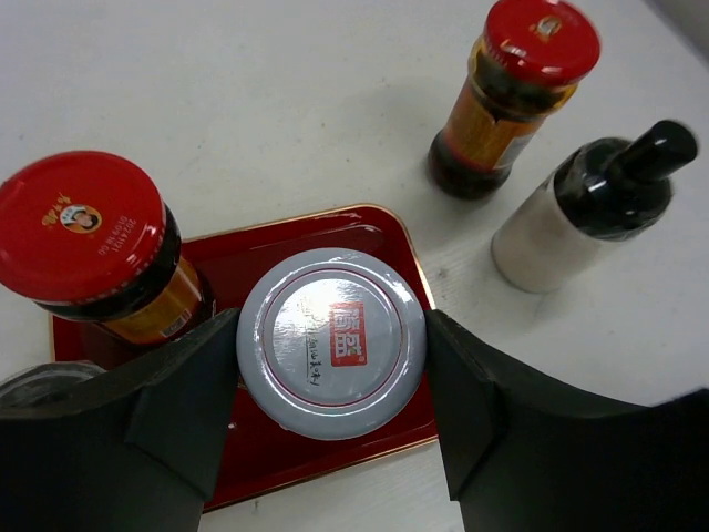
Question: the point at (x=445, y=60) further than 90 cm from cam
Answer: No

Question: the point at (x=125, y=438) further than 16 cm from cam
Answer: No

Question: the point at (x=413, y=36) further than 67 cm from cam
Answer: No

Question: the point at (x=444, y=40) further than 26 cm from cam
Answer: Yes

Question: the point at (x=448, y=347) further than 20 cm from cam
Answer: No

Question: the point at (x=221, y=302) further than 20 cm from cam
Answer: Yes

